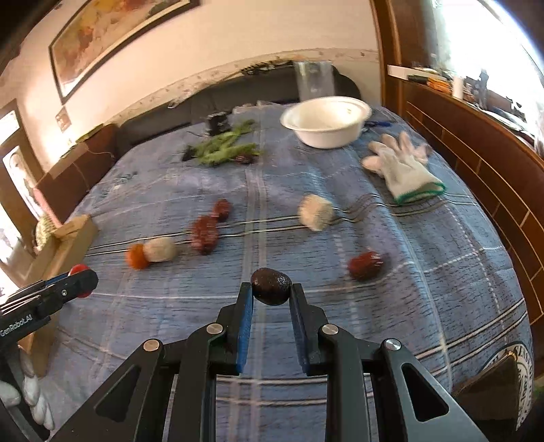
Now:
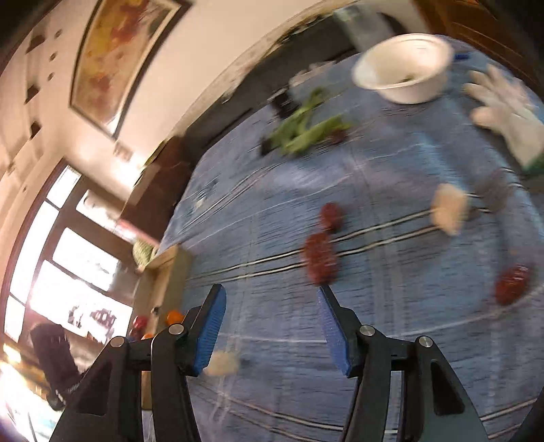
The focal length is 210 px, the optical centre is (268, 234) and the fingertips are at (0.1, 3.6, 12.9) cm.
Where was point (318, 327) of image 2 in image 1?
[193, 286]
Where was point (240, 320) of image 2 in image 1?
[129, 282]
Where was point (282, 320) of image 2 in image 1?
[164, 281]
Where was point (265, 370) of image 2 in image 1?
[143, 323]
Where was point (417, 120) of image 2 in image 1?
[313, 158]
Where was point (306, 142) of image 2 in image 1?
[221, 157]
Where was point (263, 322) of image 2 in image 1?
[148, 283]
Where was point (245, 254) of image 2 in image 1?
[144, 231]
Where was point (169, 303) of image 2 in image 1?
[67, 266]
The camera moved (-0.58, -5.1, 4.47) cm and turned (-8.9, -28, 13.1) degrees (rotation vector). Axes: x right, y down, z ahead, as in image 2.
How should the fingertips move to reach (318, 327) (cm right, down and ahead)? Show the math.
Match in image 1: (193, 286)
Lens distortion: small
With the camera's turn undone = (193, 286) rotated by (8.9, 28, -13.1) degrees = (308, 254)
Parallax in y = 254 − 327 = -73 px
Pixels from centre = 254 − 234 = 20 px
Depth = (focal length × move down − pixels from centre × move ahead) / parallax = (210 × (-5.1) − 20 × 4.47) / (-73) = (-1071 − 89.4) / (-73) = -1160.4 / (-73) = 15.9 cm
Right of the camera ≈ 4.1 cm
Down from the camera ≈ 7.7 cm
Offset = (right, down, depth) − fingertips = (4.1, 7.7, 15.9) − (0.1, 3.6, 12.9) = (4.0, 4.1, 3.0) cm
Would the fingertips close on that exact spot? no
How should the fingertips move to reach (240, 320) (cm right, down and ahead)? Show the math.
Match in image 1: (129, 282)
Lens distortion: too large to triangulate
Depth ≈ 21.3 cm
Right of the camera ≈ -3.0 cm
Down from the camera ≈ 9.3 cm
Offset = (right, down, depth) − fingertips = (-3.0, 9.3, 21.3) − (0.1, 3.6, 12.9) = (-3.1, 5.7, 8.4) cm
Would the fingertips close on that exact spot? no
